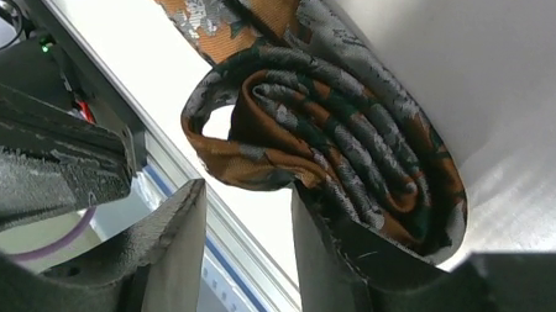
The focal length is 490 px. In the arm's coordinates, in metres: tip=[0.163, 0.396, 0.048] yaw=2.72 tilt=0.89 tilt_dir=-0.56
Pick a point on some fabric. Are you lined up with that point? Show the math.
Fabric: pixel (326, 122)
Going straight down, the gripper lands at: (327, 128)
Offset right in the picture ≈ 0.012 m
Offset up in the picture ≈ 0.022 m
Picture right, in the arm's axes = (cos(yaw), sin(yaw)) = (cos(2.72), sin(2.72)) = (-0.912, 0.409)
Picture up, in the arm's axes = (-sin(yaw), cos(yaw)) = (-0.409, -0.912)
Move = offset right × picture right + offset up × picture up = 0.012 × (-0.912, 0.409) + 0.022 × (-0.409, -0.912) = (-0.020, -0.015) m
Target = tip + move = (0.163, 0.396) + (-0.020, -0.015) = (0.143, 0.381) m
Length of the move = √((-0.020)² + (-0.015)²) = 0.025 m
Lined up (within 0.02 m)? 0.025 ≥ 0.02, so no
